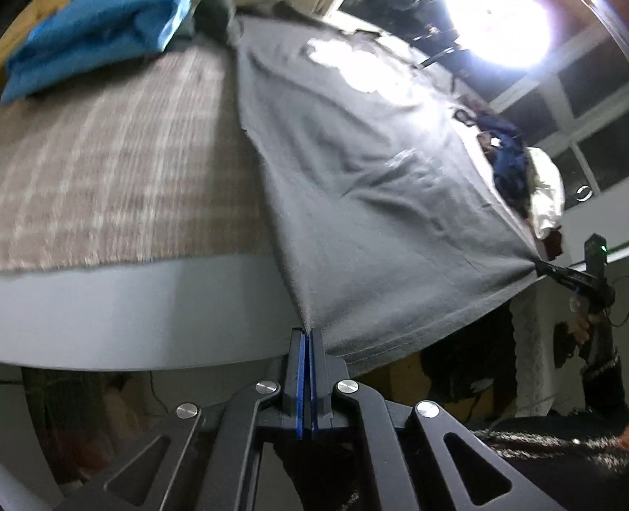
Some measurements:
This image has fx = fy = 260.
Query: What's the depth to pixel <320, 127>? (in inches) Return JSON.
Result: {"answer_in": 9.6}
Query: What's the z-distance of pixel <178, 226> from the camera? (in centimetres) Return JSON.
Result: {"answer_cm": 16.7}
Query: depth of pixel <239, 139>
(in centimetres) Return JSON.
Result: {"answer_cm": 20.9}
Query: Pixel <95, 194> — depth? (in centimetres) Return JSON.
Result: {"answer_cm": 14.3}
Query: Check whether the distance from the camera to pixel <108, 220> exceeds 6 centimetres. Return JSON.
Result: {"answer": true}
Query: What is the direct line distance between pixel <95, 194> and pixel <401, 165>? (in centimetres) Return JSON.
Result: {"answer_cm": 30.6}
